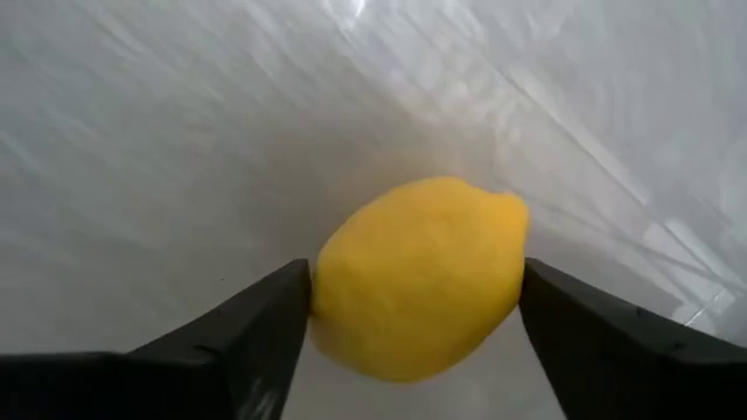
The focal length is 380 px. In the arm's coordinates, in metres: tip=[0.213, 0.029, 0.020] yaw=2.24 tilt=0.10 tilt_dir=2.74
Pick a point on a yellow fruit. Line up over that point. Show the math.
Yellow fruit: at (418, 274)
Going straight down, the gripper lands at: (413, 276)
Offset right in the image: about -0.002 m
Offset up in the image: about 0.009 m
Image right, in the arm's axes = (cos(yaw), sin(yaw)) = (cos(2.24), sin(2.24)) = (-0.620, 0.784)
Image up, in the arm's axes = (-sin(yaw), cos(yaw)) = (-0.784, -0.620)
Move = offset right * image right + offset up * image up = -0.002 * (-0.620, 0.784) + 0.009 * (-0.784, -0.620) = (-0.006, -0.007) m
Goal = tip + move = (0.213, 0.029) + (-0.006, -0.007) = (0.207, 0.022) m
Length of the move = sqrt((-0.006)^2 + (-0.007)^2) = 0.009 m
Lined up to begin with (within 0.02 m)? 0.009 < 0.02, so yes
